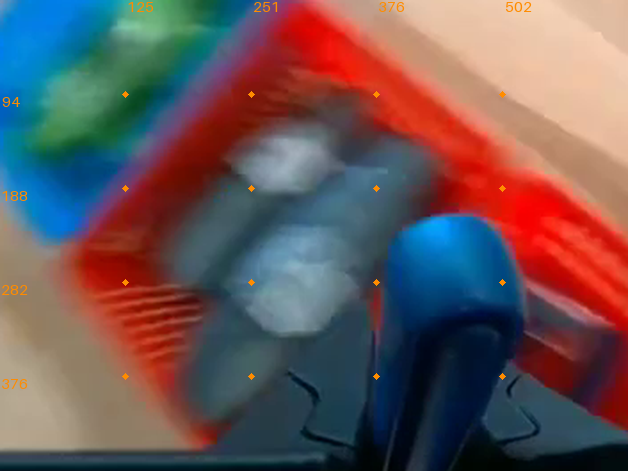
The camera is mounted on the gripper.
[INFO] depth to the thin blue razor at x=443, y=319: 4 cm
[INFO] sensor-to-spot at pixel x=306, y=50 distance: 25 cm
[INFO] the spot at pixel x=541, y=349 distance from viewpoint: 22 cm
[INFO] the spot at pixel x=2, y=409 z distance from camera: 32 cm
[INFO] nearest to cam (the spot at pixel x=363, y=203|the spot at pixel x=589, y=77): the spot at pixel x=363, y=203
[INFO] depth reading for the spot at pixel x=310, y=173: 24 cm
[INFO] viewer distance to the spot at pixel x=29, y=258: 34 cm
